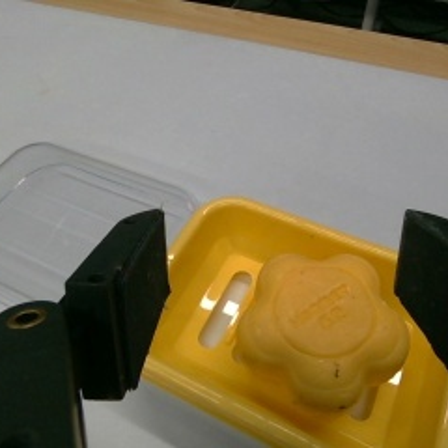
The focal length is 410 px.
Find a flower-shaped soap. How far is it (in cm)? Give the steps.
Pixel: (325, 325)
Edges: (258, 281), (397, 372)
Span in pixels = √((397 - 258)² + (372 - 281)²) = 166 px
True span ≈ 6.1 cm
Depth = focal length × true span / span in pixels = 410 × 6.1 / 166 = 15.1 cm
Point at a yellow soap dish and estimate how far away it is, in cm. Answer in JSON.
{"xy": [226, 245], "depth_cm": 20.7}
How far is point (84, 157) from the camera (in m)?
0.271
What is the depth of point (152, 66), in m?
0.336
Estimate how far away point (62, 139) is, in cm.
28.4
